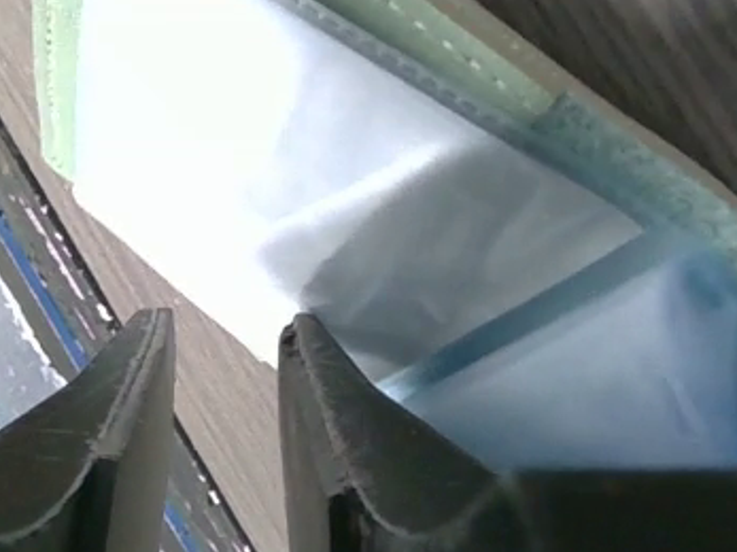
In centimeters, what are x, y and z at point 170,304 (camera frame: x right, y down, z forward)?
(-4.9, 0.7, 22.2)

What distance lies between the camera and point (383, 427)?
0.314 feet

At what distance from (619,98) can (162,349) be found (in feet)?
0.222

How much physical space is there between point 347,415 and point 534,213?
0.093 feet

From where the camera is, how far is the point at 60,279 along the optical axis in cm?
30.2

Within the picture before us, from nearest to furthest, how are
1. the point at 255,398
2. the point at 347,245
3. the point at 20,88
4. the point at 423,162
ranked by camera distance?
the point at 423,162
the point at 347,245
the point at 255,398
the point at 20,88

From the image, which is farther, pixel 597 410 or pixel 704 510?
pixel 597 410

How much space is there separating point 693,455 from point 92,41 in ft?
0.291

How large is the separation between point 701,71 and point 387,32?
28mm

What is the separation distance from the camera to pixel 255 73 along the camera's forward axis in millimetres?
104

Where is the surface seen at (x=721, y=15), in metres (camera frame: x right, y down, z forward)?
(0.028, -0.021, 0.077)

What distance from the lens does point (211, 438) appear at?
10.03 inches

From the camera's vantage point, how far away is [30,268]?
0.325m

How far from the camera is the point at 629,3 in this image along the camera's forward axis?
83 millimetres

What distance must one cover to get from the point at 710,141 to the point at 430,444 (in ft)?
0.124

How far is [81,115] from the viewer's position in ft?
0.458

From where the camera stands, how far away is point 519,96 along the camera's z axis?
86 mm

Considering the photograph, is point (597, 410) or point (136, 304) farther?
point (136, 304)

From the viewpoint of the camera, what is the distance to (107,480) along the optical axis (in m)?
0.078

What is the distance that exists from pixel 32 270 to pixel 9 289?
53mm

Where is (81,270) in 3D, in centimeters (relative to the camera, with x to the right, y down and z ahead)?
(-8.9, -0.2, 27.7)

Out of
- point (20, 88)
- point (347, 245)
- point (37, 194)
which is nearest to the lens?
point (347, 245)

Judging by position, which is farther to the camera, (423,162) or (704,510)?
(423,162)
